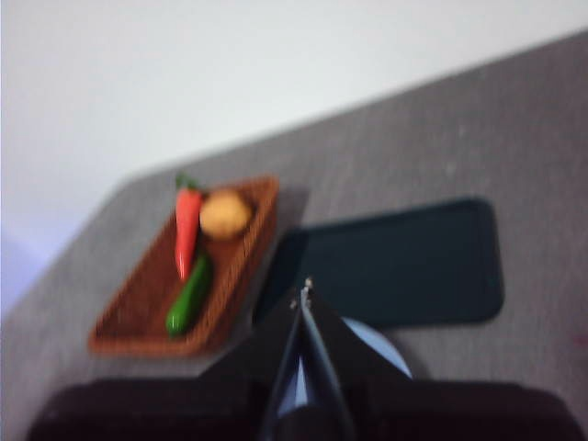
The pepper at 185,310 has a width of 3.1 centimeters.
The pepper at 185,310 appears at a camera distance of 50.3 centimeters.
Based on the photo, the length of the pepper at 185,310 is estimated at 11.5 centimeters.
